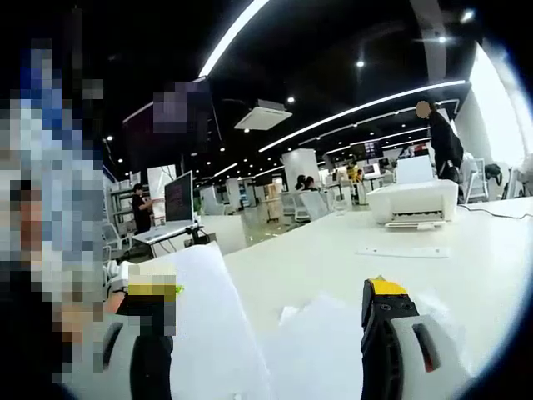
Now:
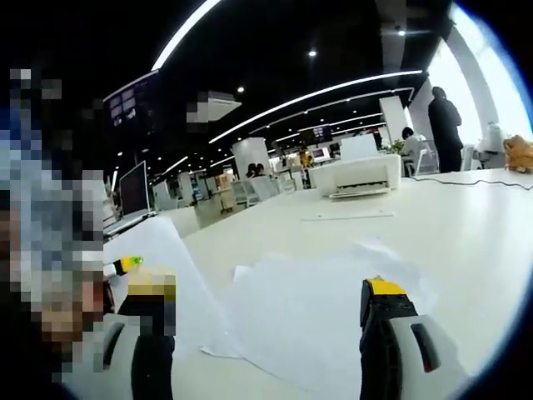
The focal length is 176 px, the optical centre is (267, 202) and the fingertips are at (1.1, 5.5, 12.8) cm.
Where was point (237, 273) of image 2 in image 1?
[285, 315]
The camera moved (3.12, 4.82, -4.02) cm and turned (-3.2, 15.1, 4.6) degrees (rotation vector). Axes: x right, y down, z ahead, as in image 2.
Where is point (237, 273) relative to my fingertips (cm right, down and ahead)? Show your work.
Match in image 1: (285, 315)
Lens distortion: too large to triangulate
Depth ≈ 32.3 cm
Right of the camera ≈ -5.8 cm
Down from the camera ≈ 14.1 cm
Offset = (right, down, depth) - fingertips = (-5.8, 14.1, 32.3) - (1.1, 5.5, 12.8) = (-6.9, 8.6, 19.5) cm
Is that point where the fingertips would close? no
